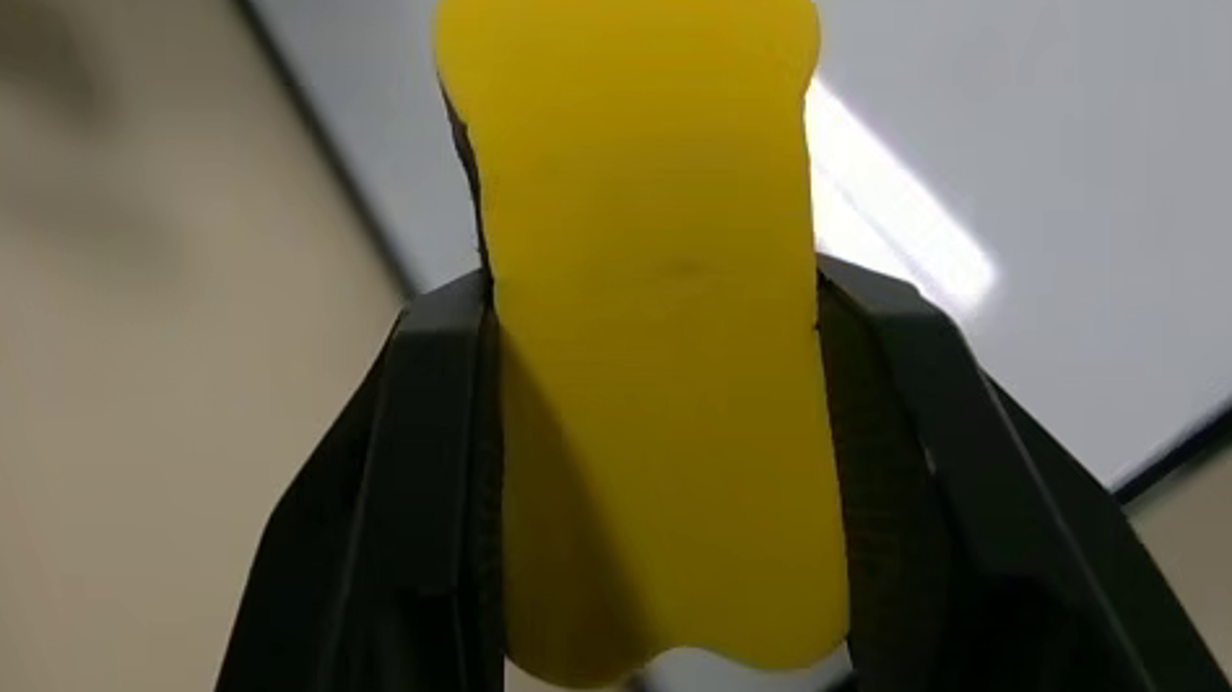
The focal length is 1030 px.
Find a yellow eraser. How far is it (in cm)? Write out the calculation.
Pixel: (622, 92)
Edge pixels: (500, 321), (814, 305)
Apparent span = sqrt((814 - 500)^2 + (321 - 305)^2) = 314 px
Actual span: about 2.8 cm
Distance from the camera = focal length * actual span / apparent span = 1030 * 2.8 / 314 = 9.2 cm
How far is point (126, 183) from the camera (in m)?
0.229
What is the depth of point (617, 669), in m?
0.087
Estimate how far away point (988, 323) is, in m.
0.166
